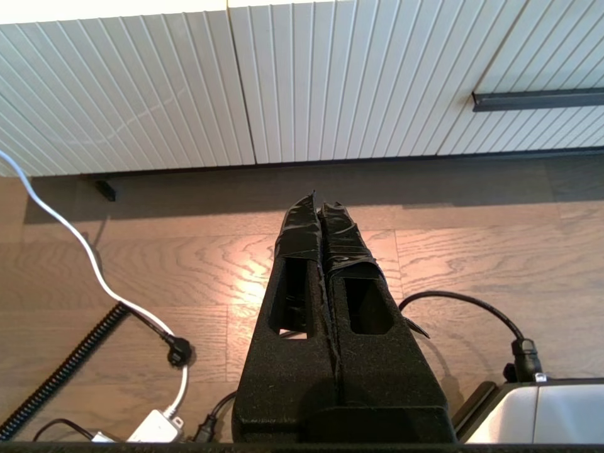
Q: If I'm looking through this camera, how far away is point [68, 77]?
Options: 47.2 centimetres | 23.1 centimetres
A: 47.2 centimetres
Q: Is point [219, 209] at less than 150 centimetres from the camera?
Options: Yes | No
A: Yes
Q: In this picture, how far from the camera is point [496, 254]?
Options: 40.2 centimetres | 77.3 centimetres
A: 77.3 centimetres
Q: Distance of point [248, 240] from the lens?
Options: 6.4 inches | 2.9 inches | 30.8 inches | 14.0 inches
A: 30.8 inches
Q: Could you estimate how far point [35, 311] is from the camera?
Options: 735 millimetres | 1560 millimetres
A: 735 millimetres
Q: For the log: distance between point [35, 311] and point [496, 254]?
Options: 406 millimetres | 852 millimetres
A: 852 millimetres
